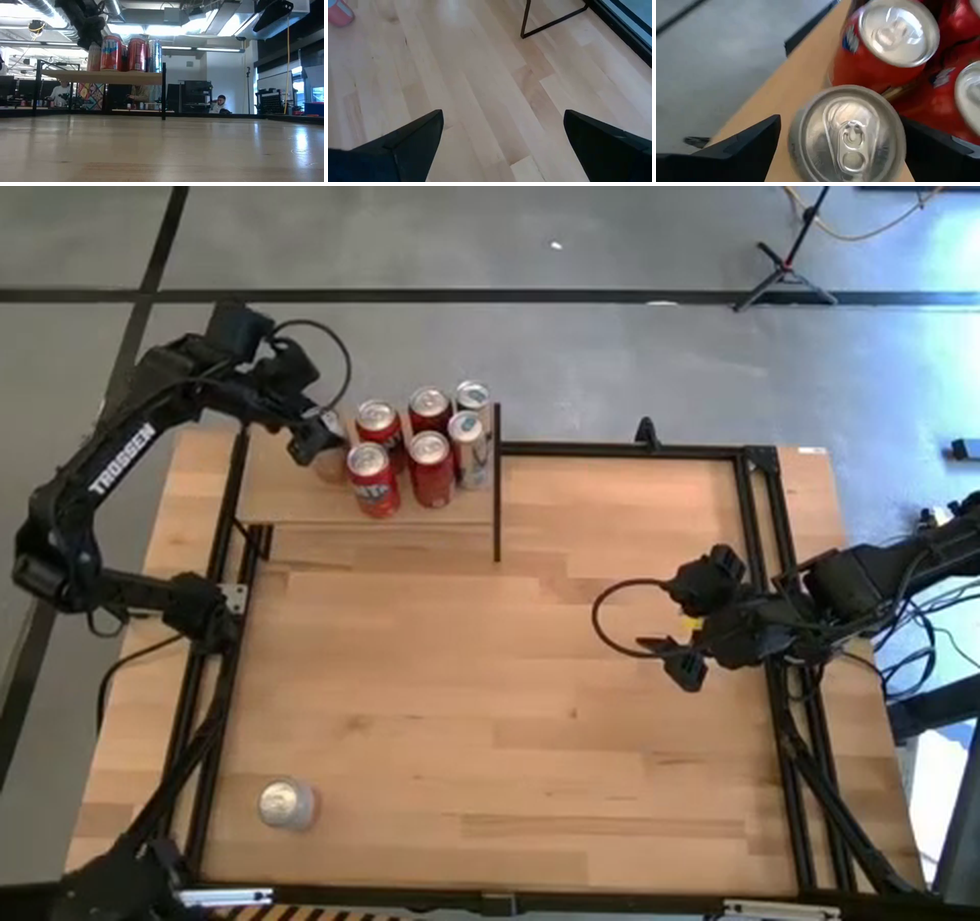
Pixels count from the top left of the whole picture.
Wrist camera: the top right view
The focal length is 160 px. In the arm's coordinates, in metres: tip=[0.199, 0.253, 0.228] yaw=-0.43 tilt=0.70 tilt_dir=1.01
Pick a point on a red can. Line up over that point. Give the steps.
Red can: pixel (886, 48)
Where the gripper would land: (834, 121)
Offset right in the image ≈ 0.027 m
Offset up in the image ≈ 0.040 m
Image right, in the arm's axes = (cos(yaw), sin(yaw)) = (cos(-0.43), sin(-0.43)) = (0.909, -0.417)
Image up, in the arm's axes = (-sin(yaw), cos(yaw)) = (0.417, 0.909)
Move = offset right × image right + offset up × image up = 0.027 × (0.909, -0.417) + 0.040 × (0.417, 0.909) = (0.041, 0.025) m
New position = tip + move = (0.199, 0.253) + (0.041, 0.025) = (0.240, 0.278) m
Length of the move = √(0.041² + 0.025²) = 0.048 m
Lined up before the move (within 0.02 m)? 0.048 ≥ 0.02, so no
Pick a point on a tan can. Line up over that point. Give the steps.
Tan can: pixel (847, 135)
Where the gripper would land: (834, 121)
Offset right in the image ≈ 0.001 m
Offset up in the image ≈ -0.012 m
Image right, in the arm's axes = (cos(yaw), sin(yaw)) = (cos(-0.43), sin(-0.43)) = (0.909, -0.417)
Image up, in the arm's axes = (-sin(yaw), cos(yaw)) = (0.417, 0.909)
Move = offset right × image right + offset up × image up = 0.001 × (0.909, -0.417) + (-0.012) × (0.417, 0.909) = (-0.004, -0.011) m
New position = tip + move = (0.199, 0.253) + (-0.004, -0.011) = (0.195, 0.242) m
Length of the move = √((-0.004)² + (-0.011)²) = 0.012 m
Lined up before the move (within 0.02 m)? 0.012 < 0.02, so yes
